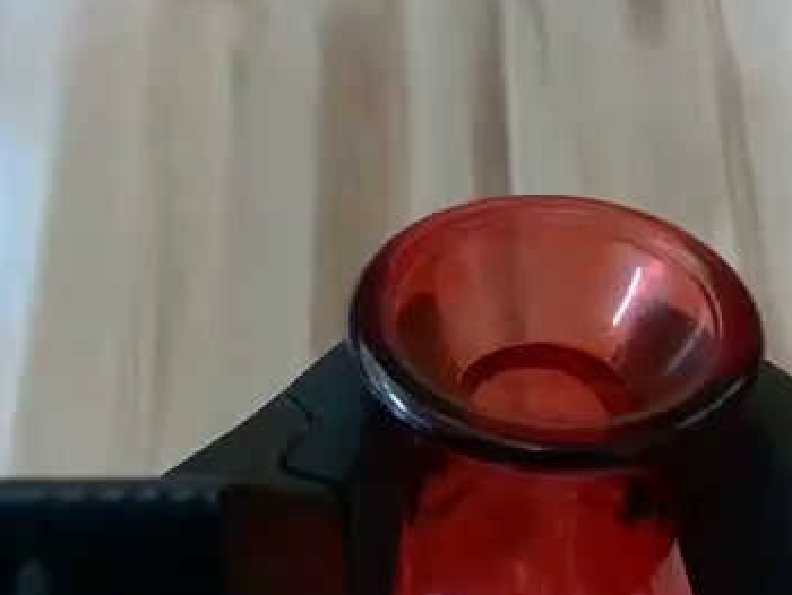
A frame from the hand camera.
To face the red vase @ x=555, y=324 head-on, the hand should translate 0.1 cm to the right and 0.7 cm up.
